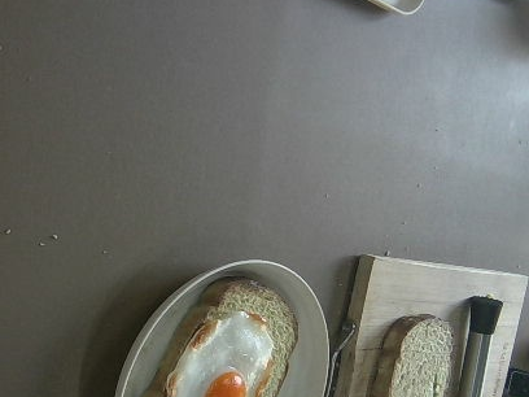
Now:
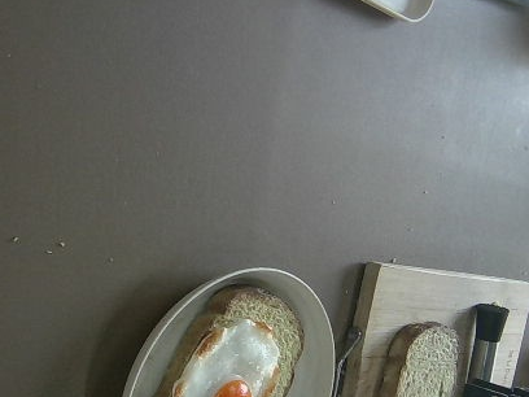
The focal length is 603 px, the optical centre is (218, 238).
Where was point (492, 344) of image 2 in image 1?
[486, 336]
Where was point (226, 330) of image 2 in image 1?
[219, 322]
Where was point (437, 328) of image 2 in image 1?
[431, 321]
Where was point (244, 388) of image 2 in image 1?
[238, 380]
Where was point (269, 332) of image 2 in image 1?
[262, 324]
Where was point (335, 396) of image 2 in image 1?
[329, 388]
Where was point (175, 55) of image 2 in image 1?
[167, 47]
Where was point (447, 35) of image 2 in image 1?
[441, 28]
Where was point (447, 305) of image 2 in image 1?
[441, 298]
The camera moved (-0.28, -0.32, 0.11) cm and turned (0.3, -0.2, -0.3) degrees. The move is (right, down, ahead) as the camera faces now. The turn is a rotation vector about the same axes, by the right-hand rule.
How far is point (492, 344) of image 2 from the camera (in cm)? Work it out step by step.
In image 1: (486, 336)
Lens distortion: small
Corrected for the turn = (486, 336) rotated by (-0.3, 0.2, 0.3) degrees = (488, 341)
Shift in x = 488 - 492 = -4 px, too small to triangulate
Depth by eye ~ 64.4 cm
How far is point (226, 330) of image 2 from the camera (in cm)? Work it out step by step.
In image 1: (219, 322)
Lens distortion: small
Corrected for the turn = (219, 322) rotated by (-0.3, 0.2, 0.3) degrees = (221, 325)
Shift in x = 221 - 226 = -5 px, too small to triangulate
Depth by eye ~ 40.8 cm
